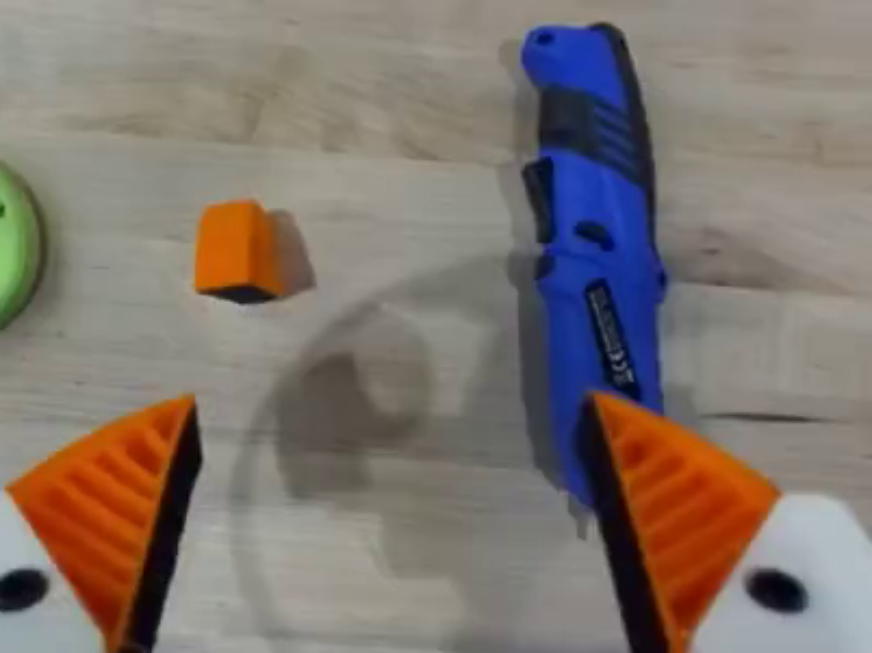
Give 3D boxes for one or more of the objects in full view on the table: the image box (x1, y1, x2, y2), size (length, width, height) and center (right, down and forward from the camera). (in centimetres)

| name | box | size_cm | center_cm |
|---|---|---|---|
| small orange block | [193, 200, 284, 304] | [3.6, 2.2, 8.8] | [-7.8, -2.8, 32.0] |

